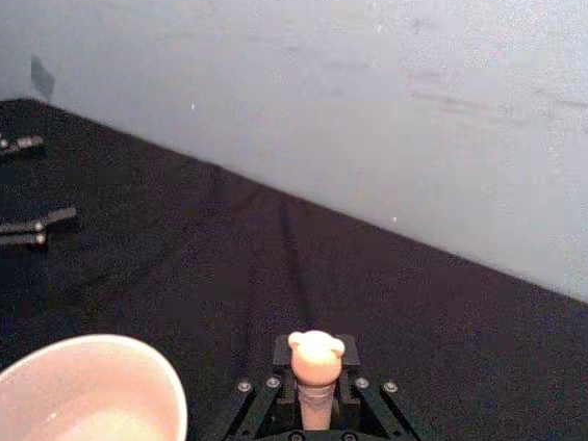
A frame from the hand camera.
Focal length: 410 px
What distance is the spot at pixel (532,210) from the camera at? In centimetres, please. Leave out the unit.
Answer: 38
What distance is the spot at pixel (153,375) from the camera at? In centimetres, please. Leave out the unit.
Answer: 27
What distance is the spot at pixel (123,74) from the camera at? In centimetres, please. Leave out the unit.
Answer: 57
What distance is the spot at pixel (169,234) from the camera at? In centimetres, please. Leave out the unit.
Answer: 46
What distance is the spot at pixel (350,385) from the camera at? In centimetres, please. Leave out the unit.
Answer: 14
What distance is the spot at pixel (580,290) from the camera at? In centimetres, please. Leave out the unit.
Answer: 40
